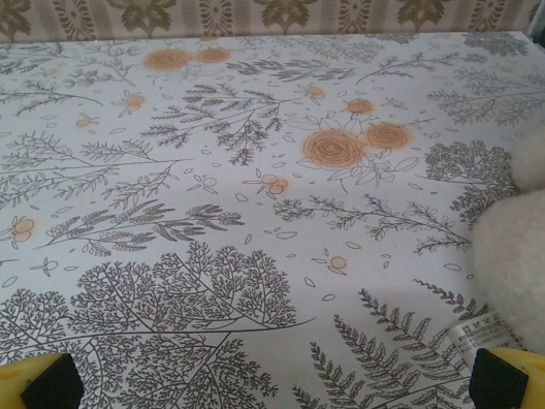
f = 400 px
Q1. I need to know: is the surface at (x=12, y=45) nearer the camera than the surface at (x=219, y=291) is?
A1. no

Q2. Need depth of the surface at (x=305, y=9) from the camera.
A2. 41.2 cm

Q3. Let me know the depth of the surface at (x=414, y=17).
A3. 42.1 cm

